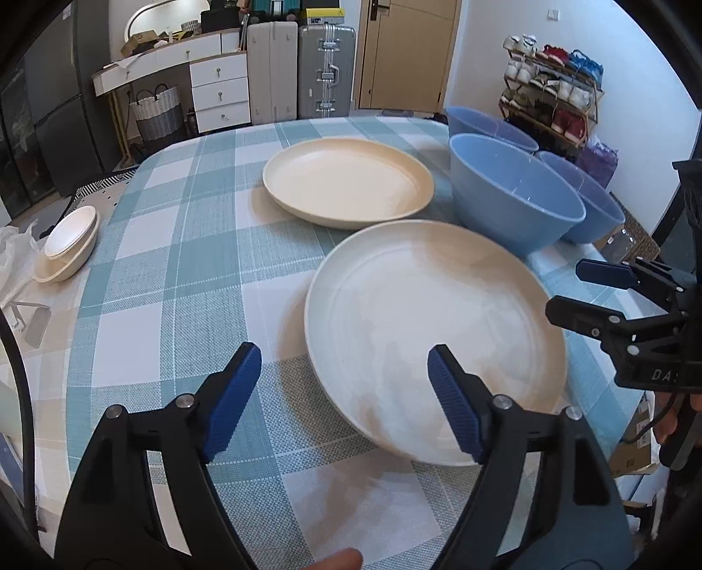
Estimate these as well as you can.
depth reading for the point at (338, 402) (cm) ... 15
measured depth of the point at (333, 100) (cm) ... 176
the point at (466, 240) z distance from camera (cm) ... 27
the point at (539, 90) observed depth (cm) ... 119
the point at (212, 75) camera depth (cm) ... 132
the point at (570, 280)/the point at (328, 416) farther from lens ... point at (570, 280)
